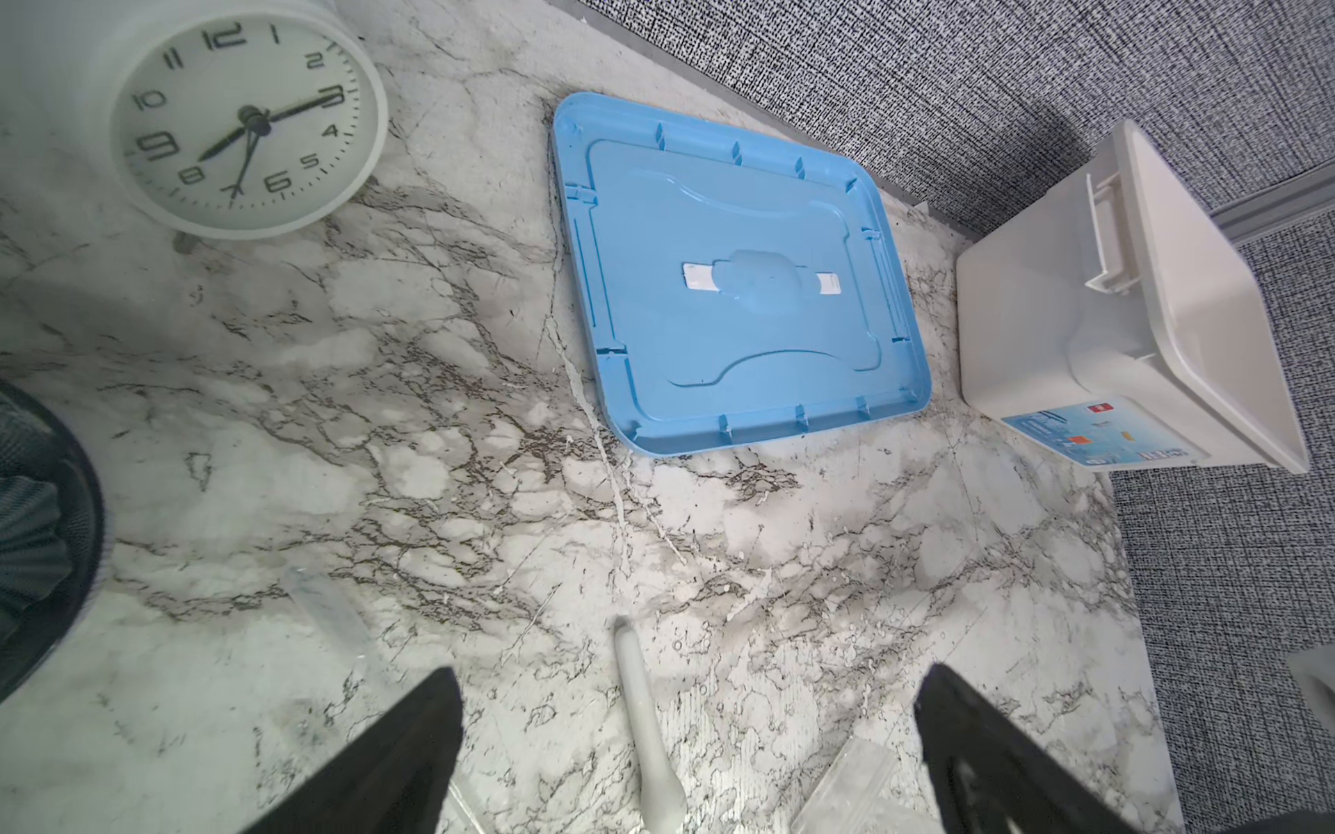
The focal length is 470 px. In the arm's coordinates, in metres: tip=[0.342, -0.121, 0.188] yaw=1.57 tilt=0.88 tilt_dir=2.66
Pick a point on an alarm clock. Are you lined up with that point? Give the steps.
Alarm clock: pixel (220, 102)
Going straight down, the gripper lands at: (513, 624)
Gap right in the picture ≈ -0.134 m
Gap up in the picture ≈ 0.182 m
Picture right, in the arm's axes = (cos(yaw), sin(yaw)) = (cos(1.57), sin(1.57)) = (0.001, 1.000)
Picture up, in the arm's axes = (-sin(yaw), cos(yaw)) = (-1.000, 0.001)
Move = gap right × picture right + gap up × picture up = -0.134 × (0.001, 1.000) + 0.182 × (-1.000, 0.001) = (-0.182, -0.134) m
New position = tip + move = (0.342, -0.121) + (-0.182, -0.134) = (0.160, -0.255) m
Length of the move = √((-0.182)² + (-0.134)²) = 0.226 m
Lined up (within 0.02 m)? 0.226 ≥ 0.02, so no
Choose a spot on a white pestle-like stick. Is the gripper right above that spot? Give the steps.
White pestle-like stick: pixel (660, 789)
Going straight down, the gripper lands at: (513, 624)
Gap right in the picture ≈ 0.078 m
Gap up in the picture ≈ -0.079 m
Picture right, in the arm's axes = (cos(yaw), sin(yaw)) = (cos(1.57), sin(1.57)) = (0.001, 1.000)
Picture up, in the arm's axes = (-sin(yaw), cos(yaw)) = (-1.000, 0.001)
Move = gap right × picture right + gap up × picture up = 0.078 × (0.001, 1.000) + (-0.079) × (-1.000, 0.001) = (0.079, 0.078) m
New position = tip + move = (0.342, -0.121) + (0.079, 0.078) = (0.421, -0.043) m
Length of the move = √(0.079² + 0.078²) = 0.111 m
Lined up (within 0.02 m)? 0.111 ≥ 0.02, so no
